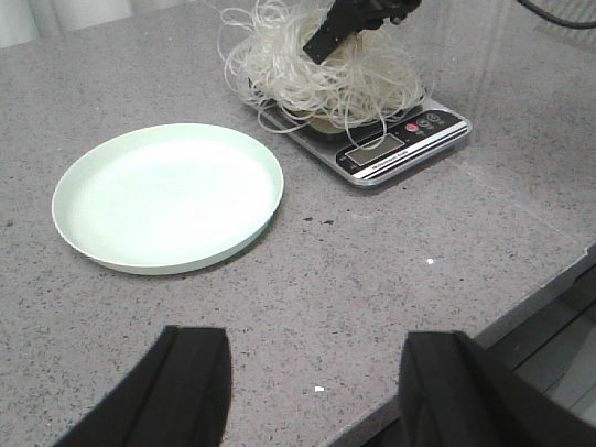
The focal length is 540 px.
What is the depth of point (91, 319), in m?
0.369
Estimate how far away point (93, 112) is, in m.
0.561
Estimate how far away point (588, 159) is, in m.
0.508
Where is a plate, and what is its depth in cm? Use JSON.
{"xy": [165, 197], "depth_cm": 45.6}
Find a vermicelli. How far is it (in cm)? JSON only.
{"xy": [318, 72], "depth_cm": 45.2}
